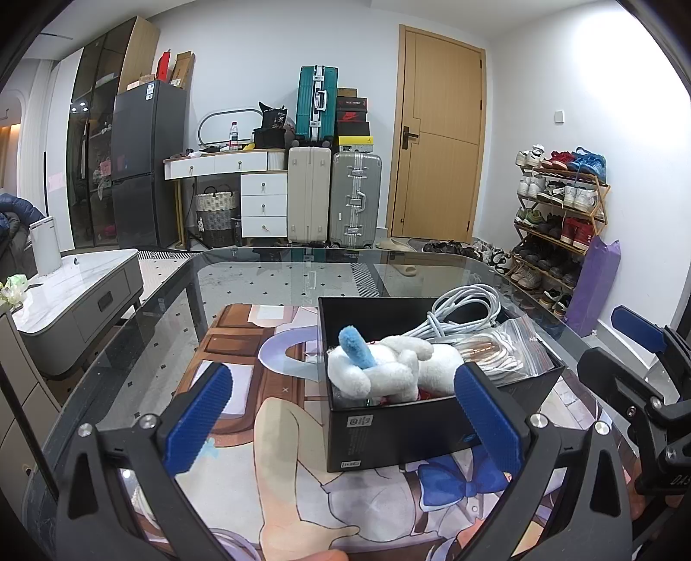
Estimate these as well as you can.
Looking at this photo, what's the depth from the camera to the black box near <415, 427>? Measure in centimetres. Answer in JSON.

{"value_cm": 13.1}

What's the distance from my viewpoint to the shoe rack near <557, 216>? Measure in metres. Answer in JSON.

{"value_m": 1.244}

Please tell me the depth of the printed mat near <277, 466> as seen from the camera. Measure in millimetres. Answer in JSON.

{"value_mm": 146}

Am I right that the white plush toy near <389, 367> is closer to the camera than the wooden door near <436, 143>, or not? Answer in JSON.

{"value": true}

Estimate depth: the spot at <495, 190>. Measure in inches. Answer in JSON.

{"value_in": 82.3}

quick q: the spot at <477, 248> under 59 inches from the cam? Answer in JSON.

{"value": false}

